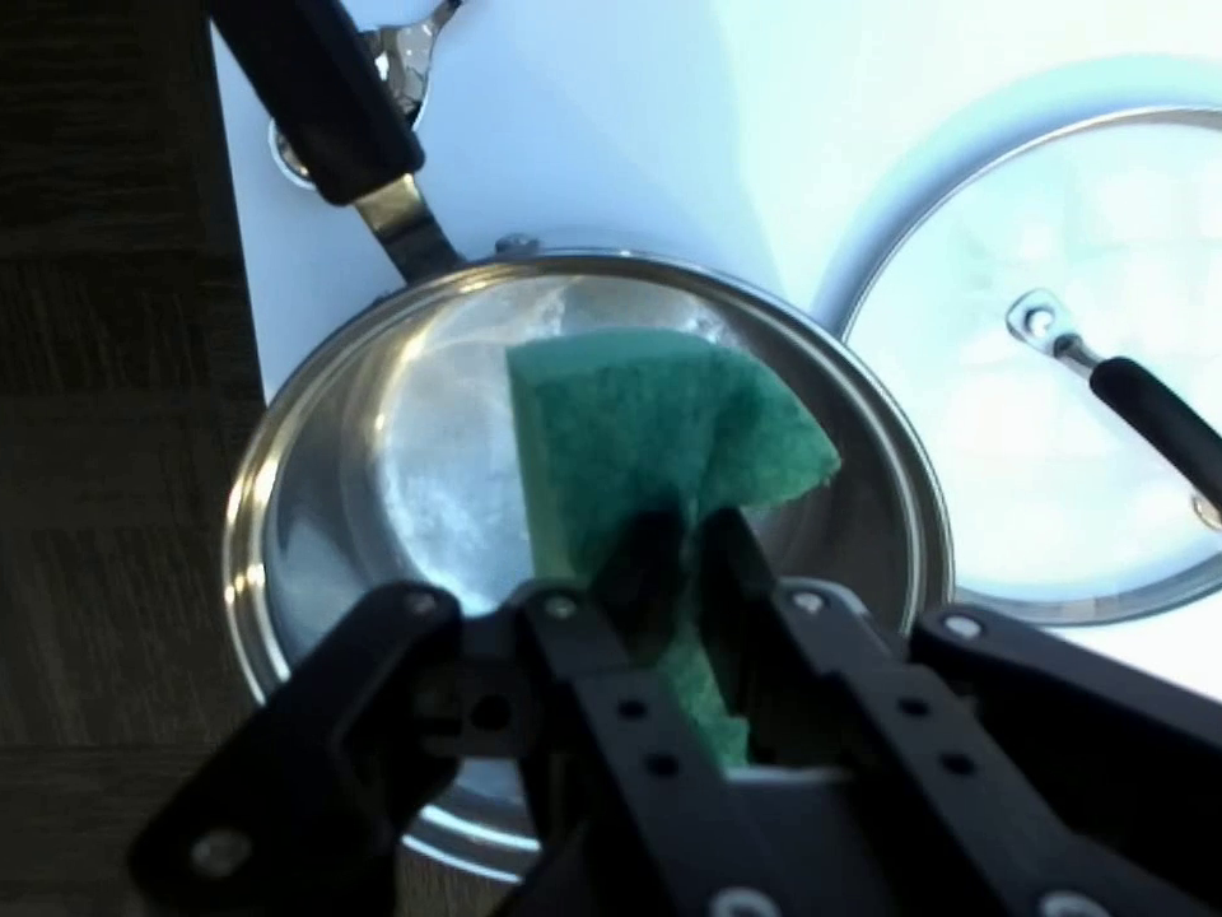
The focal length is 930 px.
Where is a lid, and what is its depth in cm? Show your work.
Position in the image: (1109, 250)
Edge pixels: (1078, 124), (1078, 623)
Apparent size = 623 - 124 = 499 px
Physical size ≈ 16.3 cm
Depth = focal length · physical size / apparent size = 930 · 16.3 / 499 = 30.4 cm
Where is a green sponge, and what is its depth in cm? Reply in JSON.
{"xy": [662, 424], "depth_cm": 16.0}
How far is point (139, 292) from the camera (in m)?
0.949
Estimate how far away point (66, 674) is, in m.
1.132
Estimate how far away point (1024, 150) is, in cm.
26.9
